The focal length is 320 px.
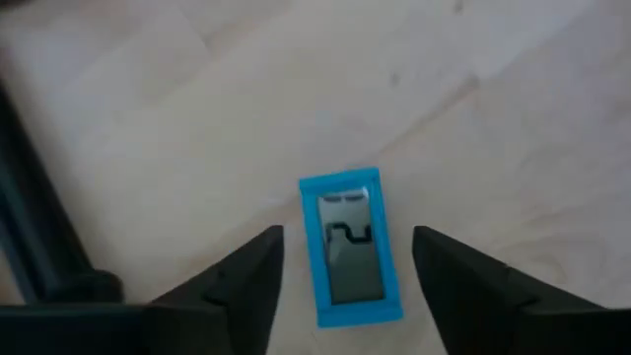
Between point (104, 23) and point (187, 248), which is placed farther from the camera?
point (104, 23)

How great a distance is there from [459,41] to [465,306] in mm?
110

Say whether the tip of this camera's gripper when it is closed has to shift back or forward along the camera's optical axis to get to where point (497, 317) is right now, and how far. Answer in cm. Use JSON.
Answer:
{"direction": "back", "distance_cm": 4.5}

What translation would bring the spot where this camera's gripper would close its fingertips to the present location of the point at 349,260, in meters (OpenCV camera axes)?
(0.002, 0.012, 0.014)

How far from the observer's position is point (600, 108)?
124 millimetres

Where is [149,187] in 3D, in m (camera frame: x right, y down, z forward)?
(-0.082, 0.003, 0.155)

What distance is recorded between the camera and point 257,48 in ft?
0.497

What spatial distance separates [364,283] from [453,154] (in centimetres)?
6.4

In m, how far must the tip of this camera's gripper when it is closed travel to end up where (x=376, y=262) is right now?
0.021

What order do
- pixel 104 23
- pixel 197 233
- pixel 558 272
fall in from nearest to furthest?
1. pixel 558 272
2. pixel 197 233
3. pixel 104 23

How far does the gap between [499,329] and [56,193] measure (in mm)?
201

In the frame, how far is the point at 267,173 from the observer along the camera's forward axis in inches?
5.72

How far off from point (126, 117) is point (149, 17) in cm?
5.4

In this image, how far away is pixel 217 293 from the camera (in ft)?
0.204

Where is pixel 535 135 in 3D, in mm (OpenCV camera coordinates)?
(87, -18, 127)

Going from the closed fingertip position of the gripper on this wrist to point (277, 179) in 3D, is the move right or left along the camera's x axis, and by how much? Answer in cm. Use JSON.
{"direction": "left", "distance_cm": 2.8}

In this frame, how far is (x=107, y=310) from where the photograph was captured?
0.117 feet

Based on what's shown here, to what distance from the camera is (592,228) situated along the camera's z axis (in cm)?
12.0

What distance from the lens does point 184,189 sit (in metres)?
0.152

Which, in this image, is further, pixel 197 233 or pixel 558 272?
pixel 197 233

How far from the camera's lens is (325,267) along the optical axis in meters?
0.124

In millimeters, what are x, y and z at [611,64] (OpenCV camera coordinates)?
(115, -46, 124)

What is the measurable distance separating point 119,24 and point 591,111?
0.223 meters

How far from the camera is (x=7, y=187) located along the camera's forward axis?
15.0 cm

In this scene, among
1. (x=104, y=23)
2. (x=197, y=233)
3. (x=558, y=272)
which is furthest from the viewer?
(x=104, y=23)

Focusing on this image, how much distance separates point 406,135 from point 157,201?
120 millimetres
